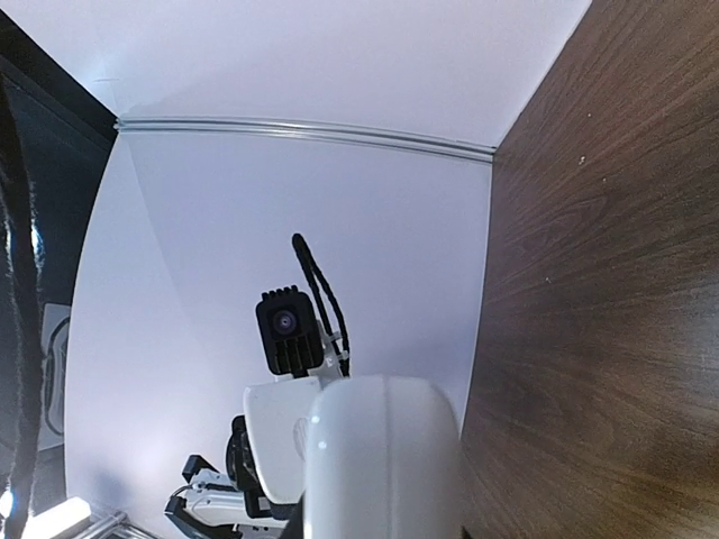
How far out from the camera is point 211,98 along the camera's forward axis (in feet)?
2.377

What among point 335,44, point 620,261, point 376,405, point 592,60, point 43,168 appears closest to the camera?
point 376,405

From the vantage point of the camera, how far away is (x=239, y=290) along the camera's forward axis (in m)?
0.757

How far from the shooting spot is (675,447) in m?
0.158

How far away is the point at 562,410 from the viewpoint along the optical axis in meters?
0.313

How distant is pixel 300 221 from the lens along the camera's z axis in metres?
0.779

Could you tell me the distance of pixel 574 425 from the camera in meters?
0.286

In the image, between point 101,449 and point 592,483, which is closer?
point 592,483

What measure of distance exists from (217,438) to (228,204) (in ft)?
1.645

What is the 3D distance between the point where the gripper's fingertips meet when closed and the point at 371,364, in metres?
0.644

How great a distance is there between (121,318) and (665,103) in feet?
3.212

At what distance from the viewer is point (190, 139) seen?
820mm

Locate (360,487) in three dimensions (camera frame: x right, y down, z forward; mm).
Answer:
(-1, 41, 62)

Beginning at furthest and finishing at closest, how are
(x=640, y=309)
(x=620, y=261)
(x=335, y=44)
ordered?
(x=335, y=44)
(x=620, y=261)
(x=640, y=309)

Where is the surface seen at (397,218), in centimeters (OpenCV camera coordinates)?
(6.6, -10.0, 77.6)

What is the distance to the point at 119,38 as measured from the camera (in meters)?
0.507

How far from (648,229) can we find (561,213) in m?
0.165

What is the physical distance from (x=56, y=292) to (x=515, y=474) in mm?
2551

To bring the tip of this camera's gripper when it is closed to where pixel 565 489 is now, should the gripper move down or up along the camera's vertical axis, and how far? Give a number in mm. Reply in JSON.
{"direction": "down", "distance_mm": 142}

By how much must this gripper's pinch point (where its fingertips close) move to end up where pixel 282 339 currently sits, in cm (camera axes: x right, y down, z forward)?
(-5.3, -0.9, 14.0)

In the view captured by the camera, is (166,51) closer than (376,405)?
No

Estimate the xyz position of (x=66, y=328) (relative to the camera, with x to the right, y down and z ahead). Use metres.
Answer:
(-1.798, 0.370, 1.797)

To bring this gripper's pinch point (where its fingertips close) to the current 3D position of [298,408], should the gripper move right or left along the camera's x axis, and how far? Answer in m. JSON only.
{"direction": "left", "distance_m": 0.026}

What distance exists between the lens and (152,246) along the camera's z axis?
2.547ft

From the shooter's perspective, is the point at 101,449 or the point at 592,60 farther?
the point at 101,449

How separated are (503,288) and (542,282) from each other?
143mm

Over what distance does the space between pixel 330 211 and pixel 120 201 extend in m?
0.530
